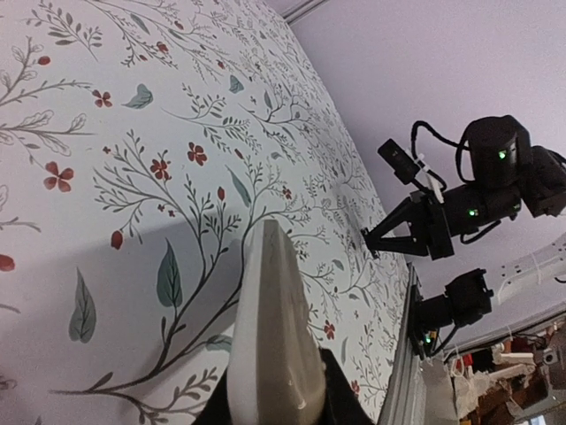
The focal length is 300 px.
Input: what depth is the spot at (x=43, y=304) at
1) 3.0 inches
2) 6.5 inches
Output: 1
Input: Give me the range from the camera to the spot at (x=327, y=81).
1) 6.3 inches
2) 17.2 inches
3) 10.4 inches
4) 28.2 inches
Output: 4
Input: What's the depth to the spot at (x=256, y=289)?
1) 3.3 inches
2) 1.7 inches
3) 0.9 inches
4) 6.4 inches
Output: 1
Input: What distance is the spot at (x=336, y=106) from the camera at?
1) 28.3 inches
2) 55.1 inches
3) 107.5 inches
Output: 1
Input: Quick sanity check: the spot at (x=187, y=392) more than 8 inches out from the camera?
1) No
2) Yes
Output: 1
